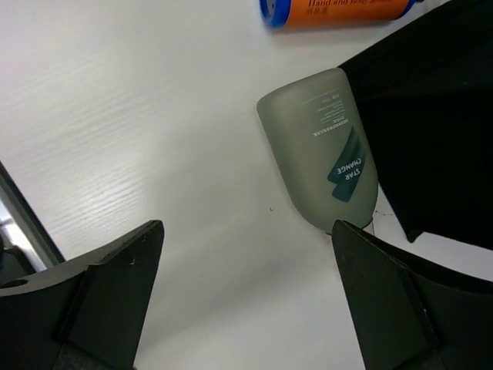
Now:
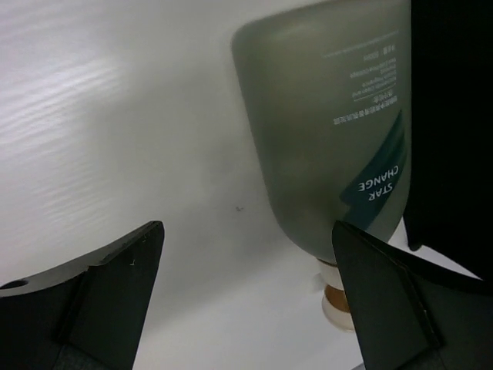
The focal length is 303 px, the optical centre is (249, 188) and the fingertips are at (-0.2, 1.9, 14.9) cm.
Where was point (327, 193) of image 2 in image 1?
[319, 178]
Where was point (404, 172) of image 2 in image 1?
[366, 163]
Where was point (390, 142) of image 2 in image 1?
[350, 143]
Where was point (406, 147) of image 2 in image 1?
[364, 148]
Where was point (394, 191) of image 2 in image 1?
[362, 174]
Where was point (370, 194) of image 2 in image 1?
[346, 175]
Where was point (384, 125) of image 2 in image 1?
[343, 134]
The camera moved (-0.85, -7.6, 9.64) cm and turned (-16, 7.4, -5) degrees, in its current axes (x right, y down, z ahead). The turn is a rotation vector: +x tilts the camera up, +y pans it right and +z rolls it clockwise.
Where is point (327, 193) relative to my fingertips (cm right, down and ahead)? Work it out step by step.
Same point in image 1: (319, 178)
Lens distortion: small
With the camera's turn undone = (319, 178) rotated by (16, -7.4, 5) degrees = (285, 96)
Disparity in y = 96 - 193 = -97 px
Pixels from centre = 96 - 188 = -92 px
Depth = (focal length * move down - pixels from centre * move ahead) / disparity = (303 * (-7.6) - (-92) * 9.64) / (-97) = (-2302.8 - (-886.88)) / (-97) = -1415.92 / (-97) = 14.6 cm
Right of the camera = (x - centre x) * depth / focal length = (327 - 249) * 14.6 / 303 = 3.8 cm
Down from the camera = (y - centre y) * depth / focal length = (193 - 188) * 14.6 / 303 = 0.2 cm
Offset = (right, down, depth) - fingertips = (3.8, 0.2, 14.6) - (-0.2, 1.9, 14.9) = (4.0, -1.7, -0.3) cm
Between the fingers? maybe
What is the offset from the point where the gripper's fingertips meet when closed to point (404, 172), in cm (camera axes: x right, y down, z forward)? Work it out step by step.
Same point in image 1: (366, 163)
Lens distortion: small
With the camera's turn undone = (366, 163) rotated by (16, -7.4, 5) degrees = (334, 86)
Disparity in y = 86 - 172 = -86 px
Pixels from centre = 86 - 188 = -102 px
Depth = (focal length * move down - pixels from centre * move ahead) / disparity = (303 * (-7.6) - (-102) * 9.64) / (-86) = (-2302.8 - (-983.28)) / (-86) = -1319.52 / (-86) = 15.3 cm
Right of the camera = (x - centre x) * depth / focal length = (404 - 249) * 15.3 / 303 = 7.8 cm
Down from the camera = (y - centre y) * depth / focal length = (172 - 188) * 15.3 / 303 = -0.8 cm
Offset = (right, down, depth) - fingertips = (7.8, -0.8, 15.3) - (-0.2, 1.9, 14.9) = (8.0, -2.7, 0.4) cm
Between the fingers? no
